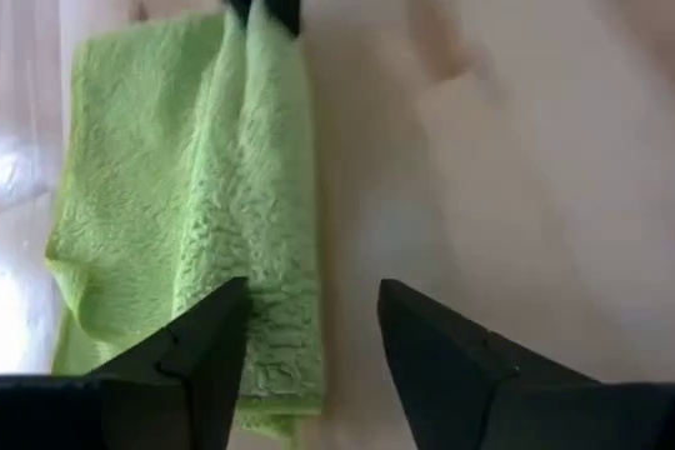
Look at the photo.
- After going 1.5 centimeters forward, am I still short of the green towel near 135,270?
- yes
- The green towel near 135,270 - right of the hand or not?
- no
